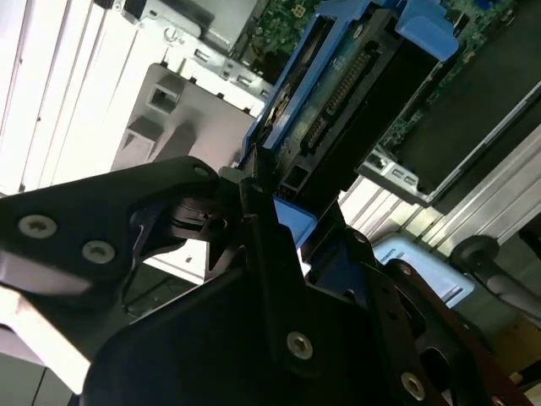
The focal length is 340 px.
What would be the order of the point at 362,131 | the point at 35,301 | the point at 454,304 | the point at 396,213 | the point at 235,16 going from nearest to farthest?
the point at 35,301 < the point at 362,131 < the point at 235,16 < the point at 396,213 < the point at 454,304

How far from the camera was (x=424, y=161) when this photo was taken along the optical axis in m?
0.38

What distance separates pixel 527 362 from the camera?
1750 mm

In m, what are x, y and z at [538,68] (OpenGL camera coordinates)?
(0.237, 0.117, -0.291)

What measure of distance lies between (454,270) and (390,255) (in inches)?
5.35

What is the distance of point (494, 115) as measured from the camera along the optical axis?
30.9cm

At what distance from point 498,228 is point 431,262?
131 mm

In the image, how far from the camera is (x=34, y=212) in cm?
6.8

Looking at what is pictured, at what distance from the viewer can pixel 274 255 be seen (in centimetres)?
8.4

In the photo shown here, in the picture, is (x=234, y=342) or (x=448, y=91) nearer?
(x=234, y=342)

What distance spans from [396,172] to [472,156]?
0.239 ft

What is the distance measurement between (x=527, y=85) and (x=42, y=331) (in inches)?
14.80

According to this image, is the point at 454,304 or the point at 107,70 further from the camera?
the point at 454,304

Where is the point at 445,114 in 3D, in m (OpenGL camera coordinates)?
(0.210, 0.103, -0.395)

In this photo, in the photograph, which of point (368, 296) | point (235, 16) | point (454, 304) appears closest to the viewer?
point (368, 296)

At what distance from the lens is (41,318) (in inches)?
2.38

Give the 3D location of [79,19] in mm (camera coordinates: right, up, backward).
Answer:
(-227, 218, -398)

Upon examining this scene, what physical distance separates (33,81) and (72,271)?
0.49 metres

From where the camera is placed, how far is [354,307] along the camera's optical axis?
8.9 centimetres

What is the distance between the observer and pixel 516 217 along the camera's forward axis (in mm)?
553

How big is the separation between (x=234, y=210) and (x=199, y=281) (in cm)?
53.8

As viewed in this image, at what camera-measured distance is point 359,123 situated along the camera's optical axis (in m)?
0.11
